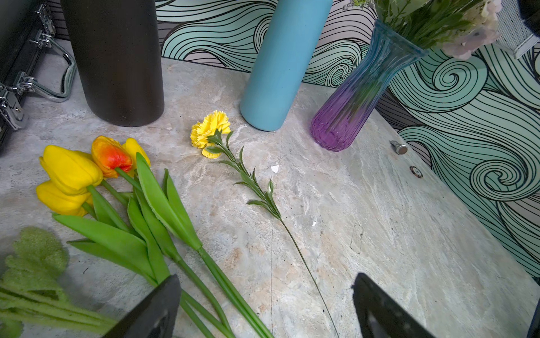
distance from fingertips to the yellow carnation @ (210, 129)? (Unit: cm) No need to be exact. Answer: About 24 cm.
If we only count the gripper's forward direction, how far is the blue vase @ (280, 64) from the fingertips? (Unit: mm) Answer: 286 mm from the fingertips.
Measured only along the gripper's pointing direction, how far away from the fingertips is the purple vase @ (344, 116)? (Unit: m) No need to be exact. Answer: About 0.34 m along the axis.
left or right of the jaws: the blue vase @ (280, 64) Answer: Should be right.
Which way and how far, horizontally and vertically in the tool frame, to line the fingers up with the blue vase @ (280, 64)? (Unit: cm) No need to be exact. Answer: It's 2 cm to the right and 10 cm up.
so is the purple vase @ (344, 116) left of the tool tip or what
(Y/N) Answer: N
